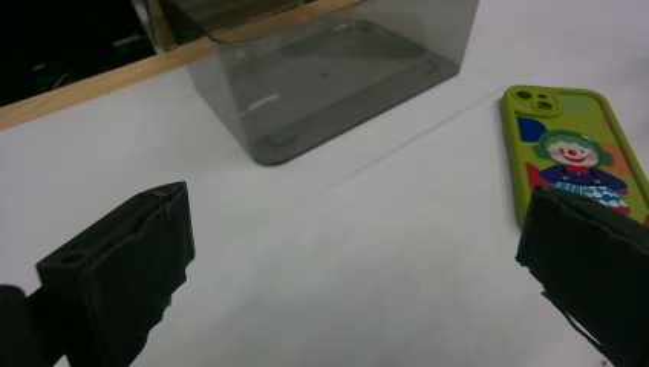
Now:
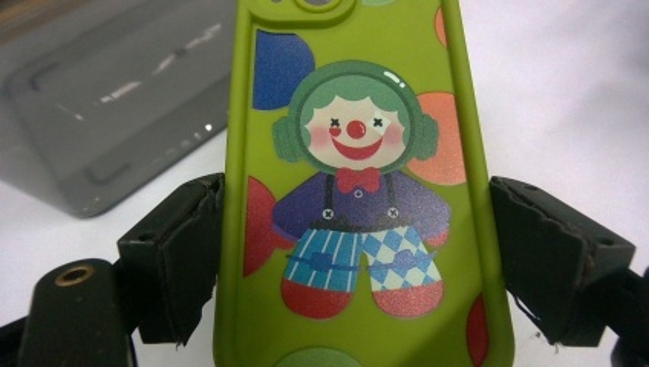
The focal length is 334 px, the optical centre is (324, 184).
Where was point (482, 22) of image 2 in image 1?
[554, 70]
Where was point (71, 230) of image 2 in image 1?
[258, 172]
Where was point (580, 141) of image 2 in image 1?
[644, 147]
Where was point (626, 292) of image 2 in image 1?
on the gripper
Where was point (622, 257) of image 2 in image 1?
on the gripper
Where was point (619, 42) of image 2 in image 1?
out of view
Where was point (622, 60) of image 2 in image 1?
out of view
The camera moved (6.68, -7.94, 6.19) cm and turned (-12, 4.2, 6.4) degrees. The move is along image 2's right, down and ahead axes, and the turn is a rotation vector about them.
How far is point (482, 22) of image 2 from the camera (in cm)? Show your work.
Match in image 1: (554, 70)
Lens distortion: small
Without the rotation = (554, 70) rotated by (12, -4.2, -6.4) degrees = (523, -34)
Disparity in y = -34 − 22 = -56 px
Pixels from centre = -34 − 184 = -218 px
Depth = (focal length × move down − pixels from centre × move ahead) / disparity = (334 × (-7.94) − (-218) × 6.19) / (-56) = (-2651.96 − (-1349.42)) / (-56) = -1302.54 / (-56) = 23.3 cm
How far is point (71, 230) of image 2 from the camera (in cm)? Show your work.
Match in image 1: (258, 172)
Lens distortion: small
Without the rotation = (258, 172) rotated by (12, -4.2, -6.4) degrees = (225, 109)
Disparity in x = 225 − 71 = 154 px
Pixels from centre = 225 − 324 = -99 px
Depth = (focal length × move right − pixels from centre × move ahead) / disparity = (334 × 6.68 − (-99) × 6.19) / 154 = (2231.12 − (-612.81)) / 154 = 2843.93 / 154 = 18.5 cm
